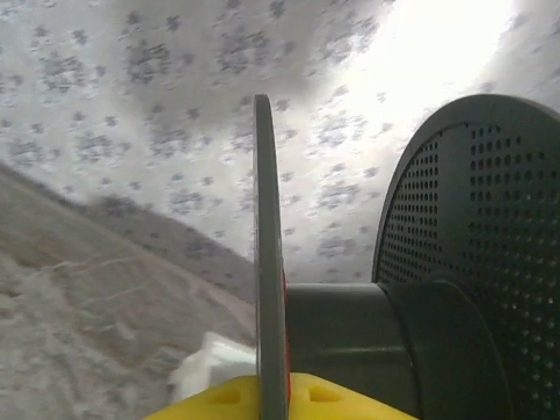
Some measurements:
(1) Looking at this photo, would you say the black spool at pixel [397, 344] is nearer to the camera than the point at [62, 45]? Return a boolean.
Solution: true
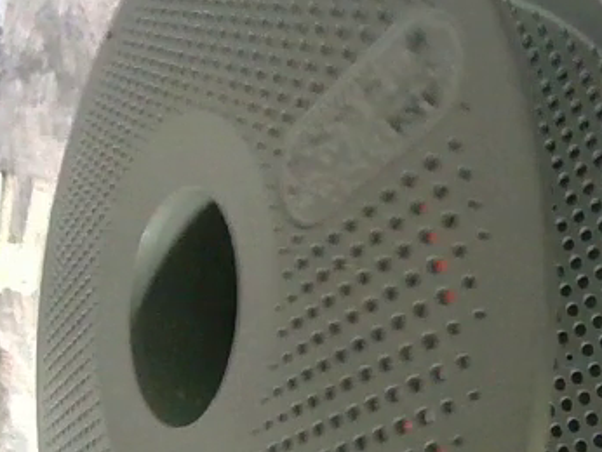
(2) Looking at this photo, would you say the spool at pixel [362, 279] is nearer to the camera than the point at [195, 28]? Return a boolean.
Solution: true
